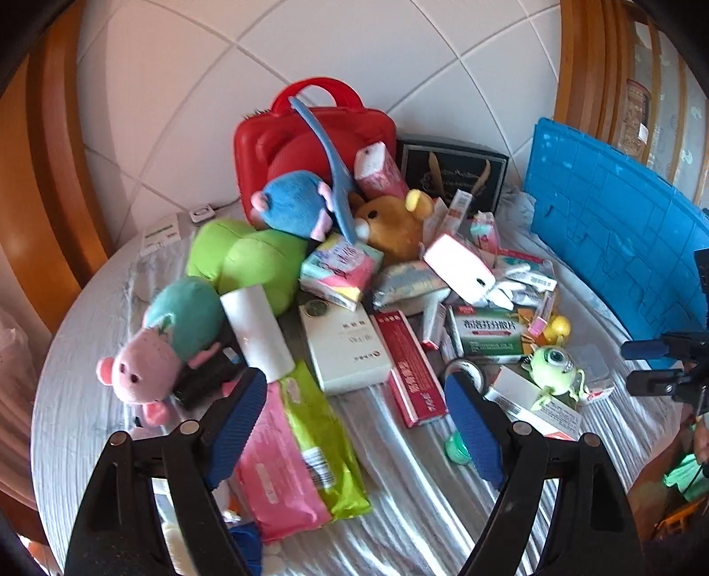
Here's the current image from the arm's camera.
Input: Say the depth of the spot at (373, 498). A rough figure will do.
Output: ~19 centimetres
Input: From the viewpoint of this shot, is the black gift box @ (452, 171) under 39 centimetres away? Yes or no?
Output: no
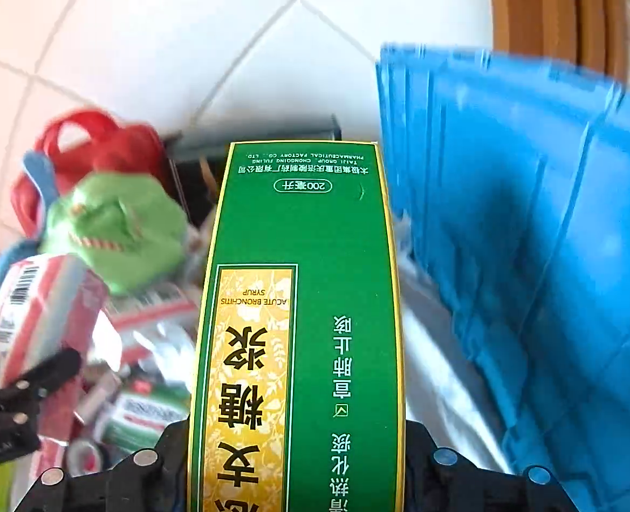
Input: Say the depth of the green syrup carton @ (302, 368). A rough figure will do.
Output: ~8 centimetres
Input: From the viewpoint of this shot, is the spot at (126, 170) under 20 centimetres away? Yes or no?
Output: no
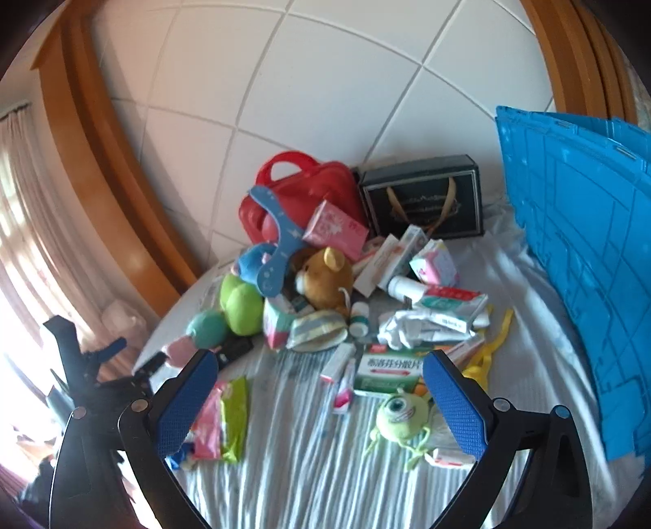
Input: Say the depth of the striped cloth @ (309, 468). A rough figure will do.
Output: ~27 centimetres
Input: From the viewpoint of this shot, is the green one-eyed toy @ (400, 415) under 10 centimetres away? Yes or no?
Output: no
